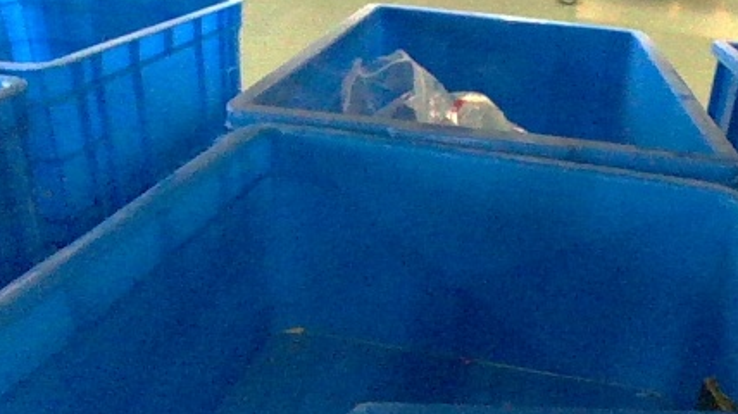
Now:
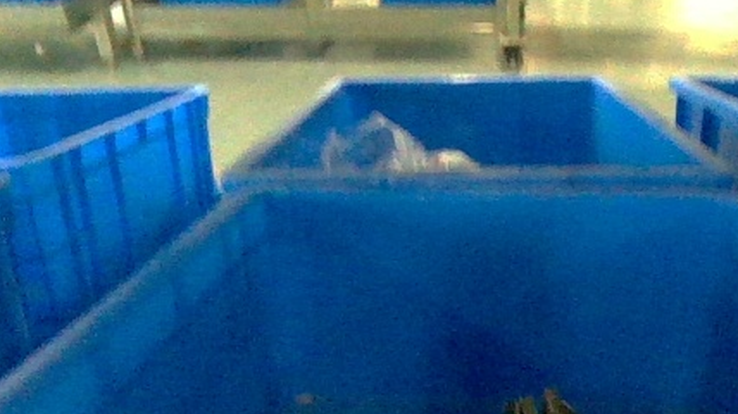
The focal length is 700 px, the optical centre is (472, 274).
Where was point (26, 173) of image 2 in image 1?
[45, 76]
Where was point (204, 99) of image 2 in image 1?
[237, 9]
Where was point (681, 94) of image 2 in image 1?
[722, 59]
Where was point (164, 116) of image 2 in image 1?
[193, 26]
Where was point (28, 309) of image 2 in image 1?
[40, 210]
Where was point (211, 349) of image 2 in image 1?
[196, 282]
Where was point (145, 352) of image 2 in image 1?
[124, 285]
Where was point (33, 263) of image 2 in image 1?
[48, 165]
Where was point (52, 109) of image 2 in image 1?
[88, 2]
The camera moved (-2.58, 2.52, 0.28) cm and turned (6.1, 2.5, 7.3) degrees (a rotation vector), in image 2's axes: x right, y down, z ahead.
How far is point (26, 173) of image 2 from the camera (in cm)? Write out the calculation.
Match in image 1: (45, 76)
Lens distortion: small
With the camera's turn undone = (45, 76) rotated by (-6.1, -2.5, -7.3) degrees = (-6, 207)
Parallax in y = 207 − 173 = 34 px
Pixels from centre = 207 − 274 = -67 px
Depth = (focal length × move down − pixels from centre × move ahead) / parallax = (700 × 2.52 − (-67) × 0.28) / 34 = (1764 − (-18.76)) / 34 = 1782.76 / 34 = 52.4 cm
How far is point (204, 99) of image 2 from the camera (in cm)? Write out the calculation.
Match in image 1: (237, 9)
Lens distortion: small
With the camera's turn undone = (237, 9) rotated by (-6.1, -2.5, -7.3) degrees = (184, 120)
Parallax in y = 120 − 99 = 21 px
Pixels from centre = 120 − 274 = -154 px
Depth = (focal length × move down − pixels from centre × move ahead) / parallax = (700 × 2.52 − (-154) × 0.28) / 21 = (1764 − (-43.12)) / 21 = 1807.12 / 21 = 86.1 cm
